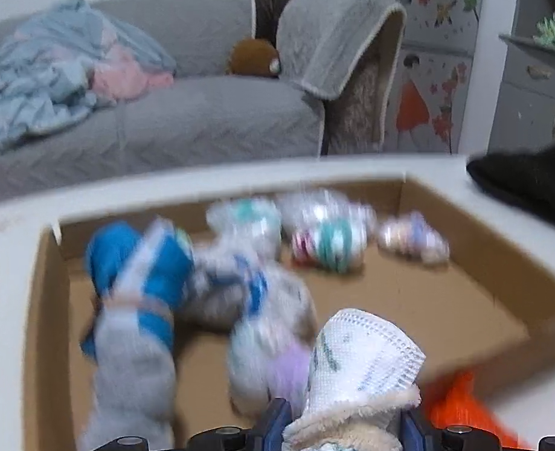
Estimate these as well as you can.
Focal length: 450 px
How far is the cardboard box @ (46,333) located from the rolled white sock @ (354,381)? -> 181 millimetres.
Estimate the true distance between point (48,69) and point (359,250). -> 1210 millimetres.
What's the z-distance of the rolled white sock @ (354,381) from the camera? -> 130 millimetres.
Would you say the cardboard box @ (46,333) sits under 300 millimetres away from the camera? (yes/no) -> Yes.
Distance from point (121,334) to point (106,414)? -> 41 millimetres.
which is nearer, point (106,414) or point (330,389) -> Point (330,389).
